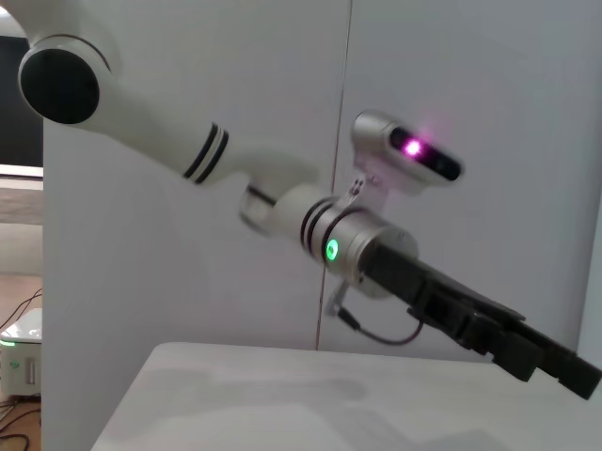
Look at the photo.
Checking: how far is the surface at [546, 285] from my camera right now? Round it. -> Roughly 31 inches from the viewpoint.
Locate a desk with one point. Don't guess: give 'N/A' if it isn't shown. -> [283, 396]
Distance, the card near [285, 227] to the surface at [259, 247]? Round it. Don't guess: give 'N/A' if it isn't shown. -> N/A
